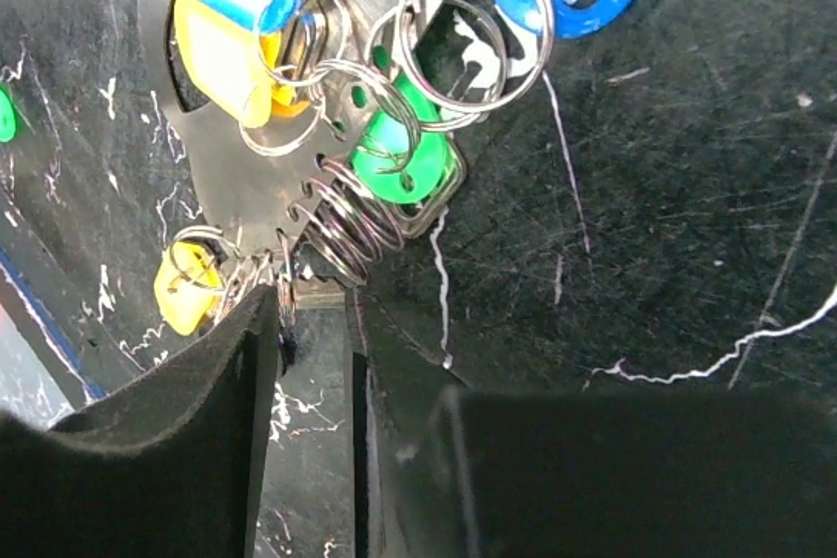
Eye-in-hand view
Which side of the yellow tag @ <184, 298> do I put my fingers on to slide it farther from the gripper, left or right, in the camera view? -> right
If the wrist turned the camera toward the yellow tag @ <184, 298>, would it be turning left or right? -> left
